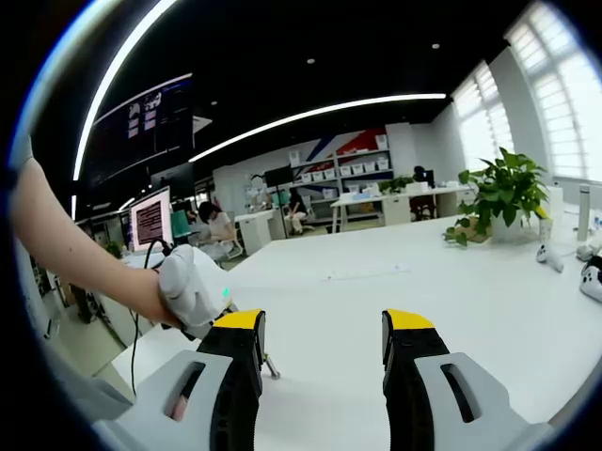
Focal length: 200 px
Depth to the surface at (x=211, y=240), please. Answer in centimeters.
248.2 centimeters

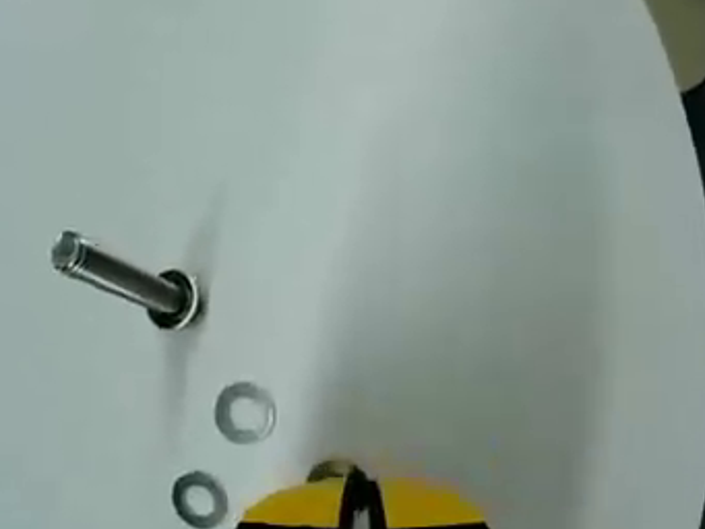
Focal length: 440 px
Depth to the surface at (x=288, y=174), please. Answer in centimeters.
15.0 centimeters

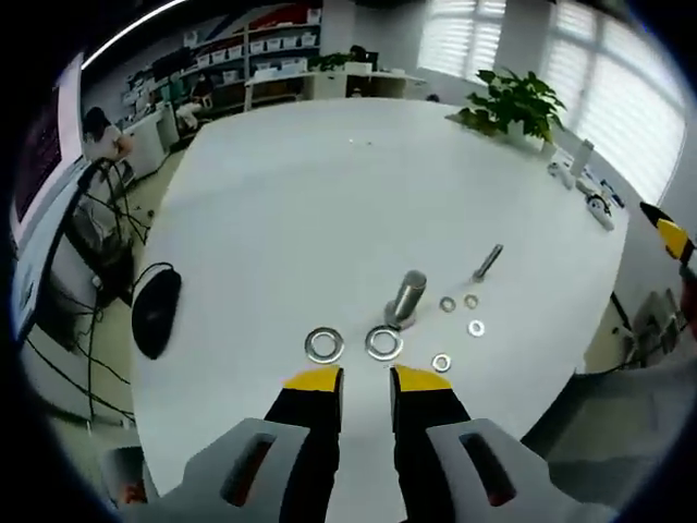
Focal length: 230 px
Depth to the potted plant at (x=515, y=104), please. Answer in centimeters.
54.3 centimeters

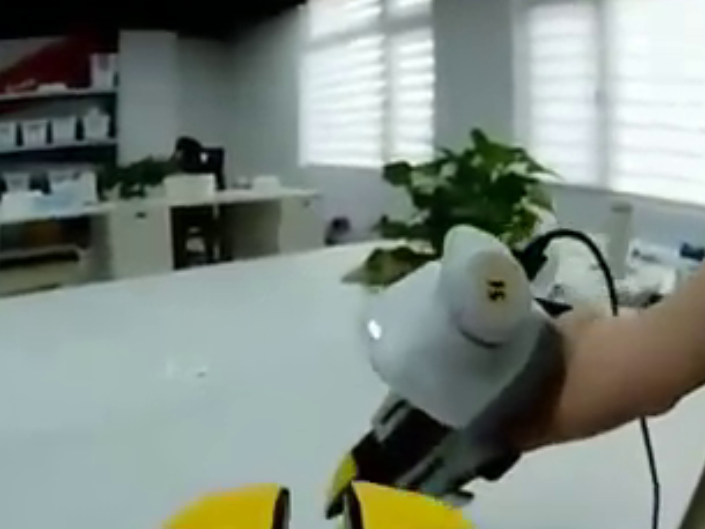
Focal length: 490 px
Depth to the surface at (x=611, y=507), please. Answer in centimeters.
38.0 centimeters

